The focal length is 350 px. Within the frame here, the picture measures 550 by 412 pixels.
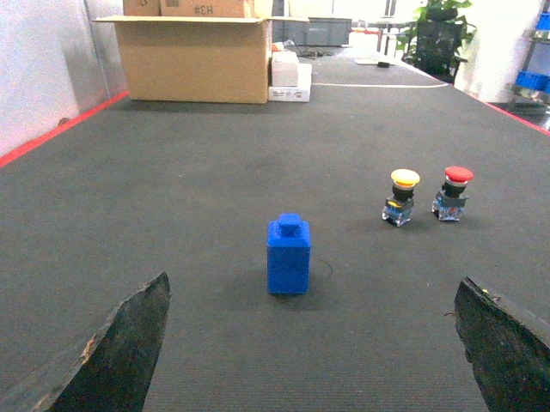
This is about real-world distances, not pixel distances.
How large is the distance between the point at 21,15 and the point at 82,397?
3.500 ft

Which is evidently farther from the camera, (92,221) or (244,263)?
(92,221)

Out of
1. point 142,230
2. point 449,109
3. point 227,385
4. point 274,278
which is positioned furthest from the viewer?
point 449,109

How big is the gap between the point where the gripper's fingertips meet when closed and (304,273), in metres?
0.285

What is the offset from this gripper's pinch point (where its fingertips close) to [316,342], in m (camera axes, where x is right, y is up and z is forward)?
(0.025, -0.105, 0.245)

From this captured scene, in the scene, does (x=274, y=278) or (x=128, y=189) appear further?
(x=128, y=189)

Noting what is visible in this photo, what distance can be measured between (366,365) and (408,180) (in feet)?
0.862

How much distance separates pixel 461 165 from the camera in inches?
28.92

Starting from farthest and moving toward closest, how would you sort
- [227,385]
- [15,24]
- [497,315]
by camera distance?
[15,24] → [227,385] → [497,315]

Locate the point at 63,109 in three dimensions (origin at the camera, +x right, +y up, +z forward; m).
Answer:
(-0.607, 0.292, 0.956)

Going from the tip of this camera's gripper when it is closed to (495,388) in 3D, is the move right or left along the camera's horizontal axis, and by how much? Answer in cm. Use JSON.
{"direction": "right", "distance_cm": 4.2}

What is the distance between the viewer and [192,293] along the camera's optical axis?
398mm

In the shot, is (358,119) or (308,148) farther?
(358,119)

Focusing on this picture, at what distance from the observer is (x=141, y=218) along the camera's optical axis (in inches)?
21.02

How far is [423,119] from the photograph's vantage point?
102.8 cm

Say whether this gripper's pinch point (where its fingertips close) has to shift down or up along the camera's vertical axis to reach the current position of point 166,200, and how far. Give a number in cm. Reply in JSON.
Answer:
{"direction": "up", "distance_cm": 4.6}

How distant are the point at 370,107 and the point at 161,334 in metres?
1.147

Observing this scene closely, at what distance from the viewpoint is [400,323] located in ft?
1.204

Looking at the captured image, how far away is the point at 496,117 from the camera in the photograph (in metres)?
1.058

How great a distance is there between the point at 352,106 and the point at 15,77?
2.985ft

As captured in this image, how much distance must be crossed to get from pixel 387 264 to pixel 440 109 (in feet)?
2.893

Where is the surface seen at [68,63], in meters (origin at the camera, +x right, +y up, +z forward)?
(-0.602, 0.425, 0.971)

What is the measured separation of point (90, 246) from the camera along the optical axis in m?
0.469

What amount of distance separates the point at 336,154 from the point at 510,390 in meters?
0.714

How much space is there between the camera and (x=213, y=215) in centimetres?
54.4

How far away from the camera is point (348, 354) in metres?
0.335

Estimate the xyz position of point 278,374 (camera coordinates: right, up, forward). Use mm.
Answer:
(-4, -147, 317)
